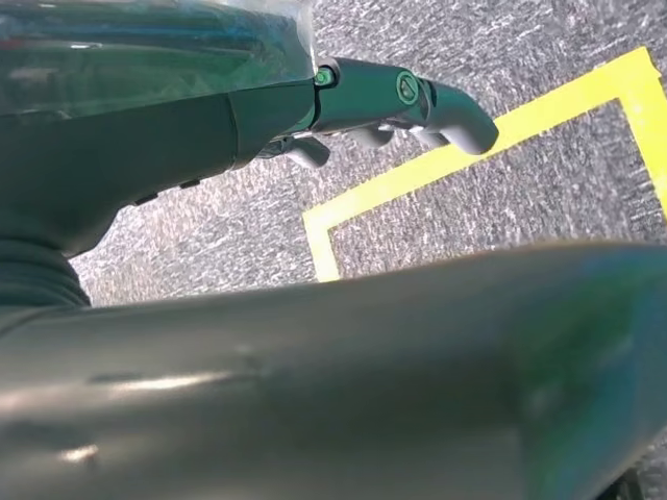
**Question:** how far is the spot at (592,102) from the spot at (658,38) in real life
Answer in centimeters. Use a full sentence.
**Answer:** The distance from the spot at (658,38) to the spot at (592,102) is 7.4cm.

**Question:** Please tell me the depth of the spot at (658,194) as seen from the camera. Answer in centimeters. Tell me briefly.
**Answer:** Measured from the camera, the spot at (658,194) is 38.9cm away.

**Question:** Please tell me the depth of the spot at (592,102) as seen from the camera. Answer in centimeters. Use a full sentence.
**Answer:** The image puts the spot at (592,102) at a depth of 41.8cm.

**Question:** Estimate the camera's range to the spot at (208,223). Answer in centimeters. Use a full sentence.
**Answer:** Looking through the camera, the spot at (208,223) is about 74.8cm away.

